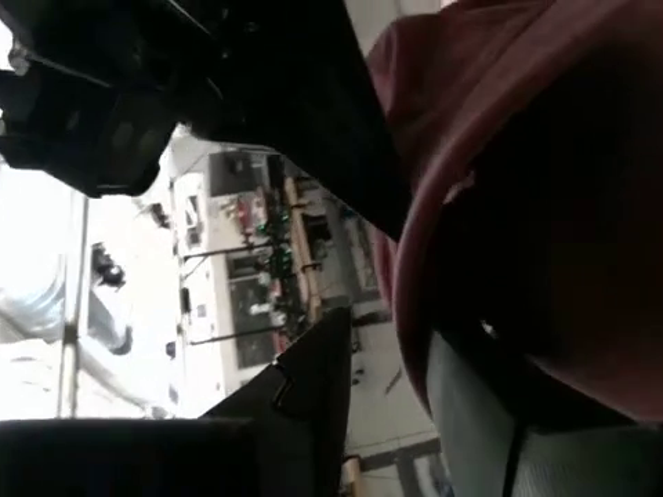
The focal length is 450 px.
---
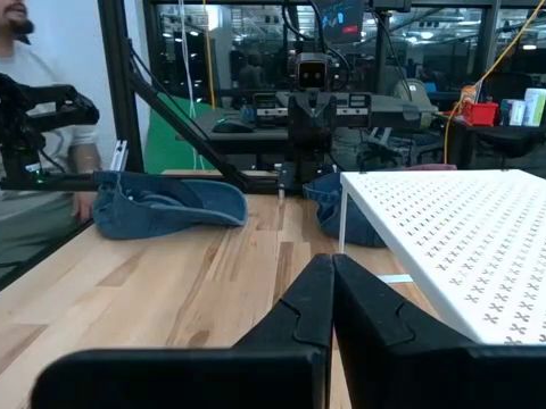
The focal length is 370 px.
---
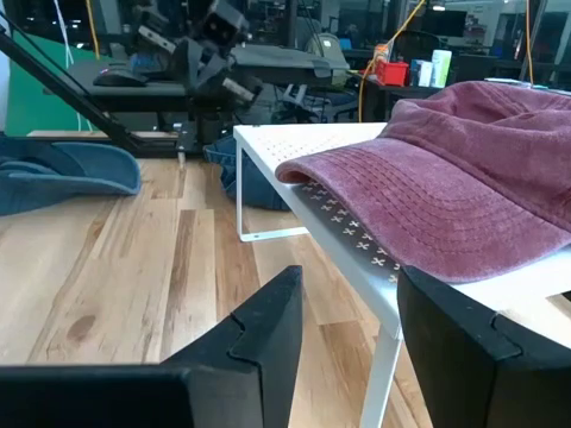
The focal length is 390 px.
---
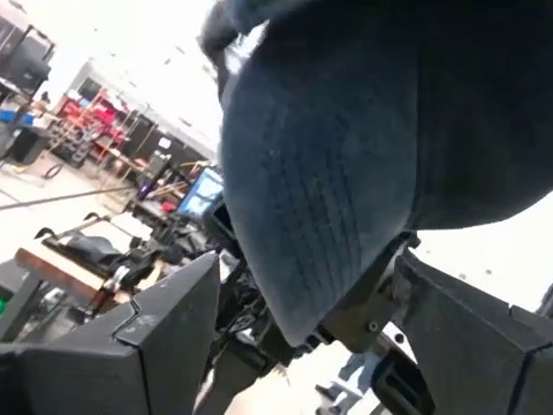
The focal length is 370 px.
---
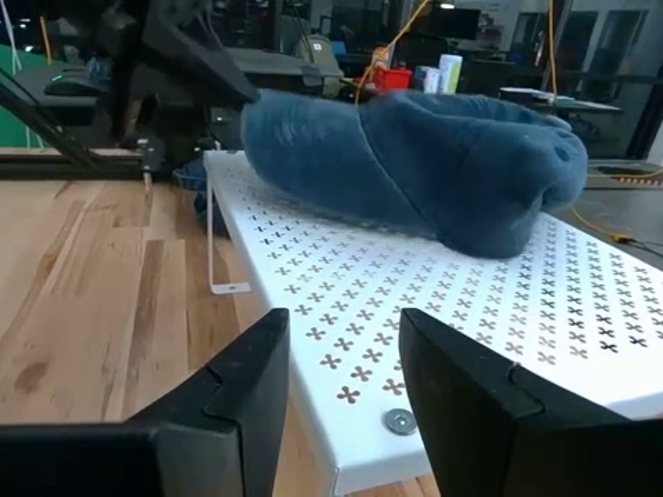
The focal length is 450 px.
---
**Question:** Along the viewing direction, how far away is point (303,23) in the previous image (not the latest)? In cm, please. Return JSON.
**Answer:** {"answer_cm": 10.6}

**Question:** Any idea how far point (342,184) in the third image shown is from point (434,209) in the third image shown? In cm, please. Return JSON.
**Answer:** {"answer_cm": 4.5}

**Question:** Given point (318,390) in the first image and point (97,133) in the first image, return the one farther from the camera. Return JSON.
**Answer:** {"answer": "point (97,133) in the first image"}

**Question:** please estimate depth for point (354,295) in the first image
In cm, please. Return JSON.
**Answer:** {"answer_cm": 337.8}

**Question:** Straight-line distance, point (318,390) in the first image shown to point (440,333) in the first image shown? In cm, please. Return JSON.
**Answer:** {"answer_cm": 3.6}

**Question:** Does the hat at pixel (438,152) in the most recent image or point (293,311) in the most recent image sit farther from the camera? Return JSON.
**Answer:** {"answer": "hat at pixel (438,152) in the most recent image"}

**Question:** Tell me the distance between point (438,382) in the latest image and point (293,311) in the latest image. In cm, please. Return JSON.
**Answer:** {"answer_cm": 9.2}

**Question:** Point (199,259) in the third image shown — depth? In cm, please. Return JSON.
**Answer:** {"answer_cm": 43.2}

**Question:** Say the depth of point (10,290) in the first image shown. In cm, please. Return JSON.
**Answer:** {"answer_cm": 270.3}

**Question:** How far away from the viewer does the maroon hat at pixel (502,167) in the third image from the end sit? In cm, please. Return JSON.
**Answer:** {"answer_cm": 19.6}

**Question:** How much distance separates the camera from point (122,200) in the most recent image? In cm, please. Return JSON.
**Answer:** {"answer_cm": 61.5}

